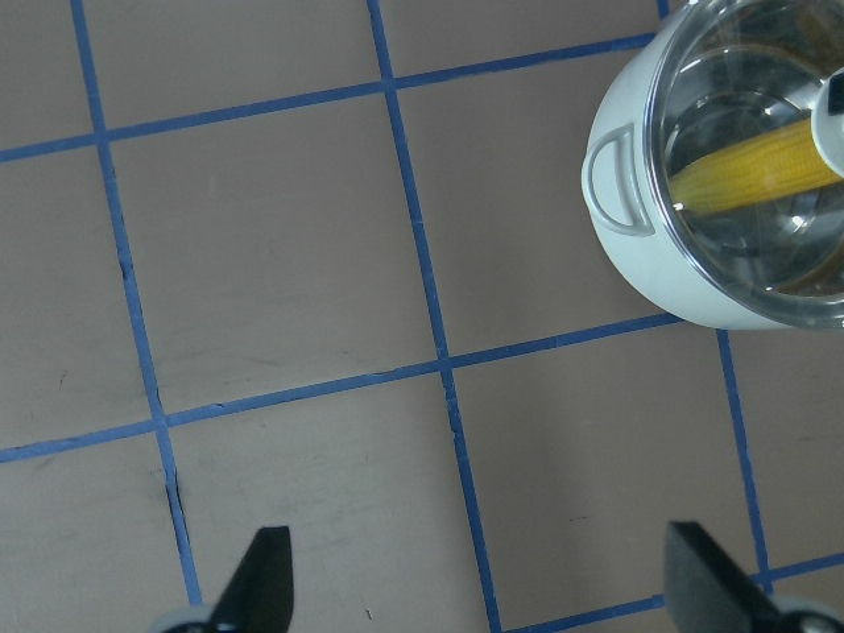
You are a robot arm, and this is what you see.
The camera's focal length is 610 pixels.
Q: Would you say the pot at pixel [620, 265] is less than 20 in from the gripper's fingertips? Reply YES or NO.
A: YES
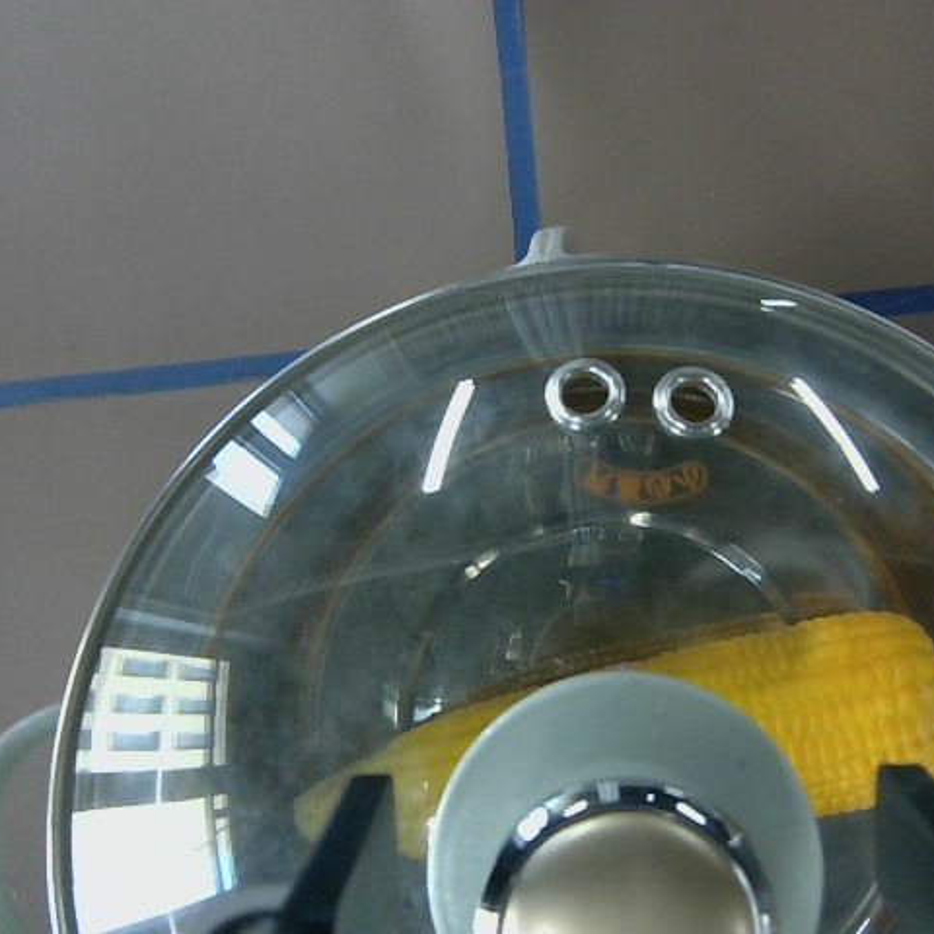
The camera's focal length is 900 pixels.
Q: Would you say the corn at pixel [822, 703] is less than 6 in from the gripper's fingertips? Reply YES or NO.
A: YES
